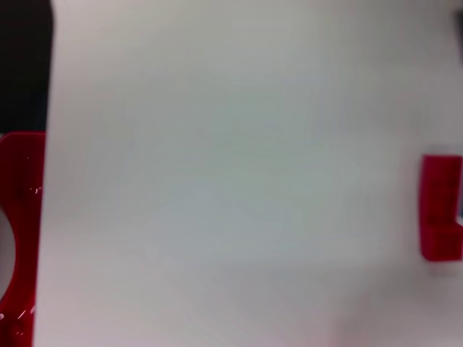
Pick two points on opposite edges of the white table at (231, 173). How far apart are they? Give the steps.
Physical span ≈ 18.0 cm
Edges: (45, 173), (419, 173)
Apparent span = 419 - 45 = 374 px
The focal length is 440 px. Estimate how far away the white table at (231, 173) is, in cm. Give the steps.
Depth = focal length × physical span / apparent span = 440 × 18.0 / 374 = 21.2 cm
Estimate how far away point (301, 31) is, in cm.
22.3
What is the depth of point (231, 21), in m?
0.22
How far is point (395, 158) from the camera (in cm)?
21.5
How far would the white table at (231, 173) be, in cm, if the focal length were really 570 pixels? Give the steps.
Depth = focal length × physical span / apparent span = 570 × 18.0 / 374 = 27.4 cm
